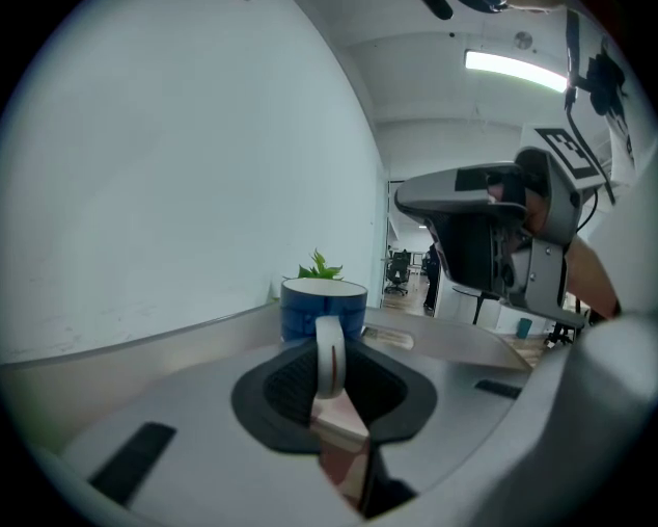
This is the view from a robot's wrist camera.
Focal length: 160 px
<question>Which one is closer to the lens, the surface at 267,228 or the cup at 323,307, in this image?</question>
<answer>the cup at 323,307</answer>
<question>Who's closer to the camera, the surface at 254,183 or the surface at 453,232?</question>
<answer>the surface at 453,232</answer>
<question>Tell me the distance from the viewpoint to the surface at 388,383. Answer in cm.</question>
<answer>6.0 centimeters</answer>
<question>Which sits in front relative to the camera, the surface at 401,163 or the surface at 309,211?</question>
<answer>the surface at 309,211</answer>
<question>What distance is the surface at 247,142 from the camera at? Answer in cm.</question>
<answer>32.5 centimeters</answer>
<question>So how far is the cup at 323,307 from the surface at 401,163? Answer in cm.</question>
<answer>288.9 centimeters</answer>
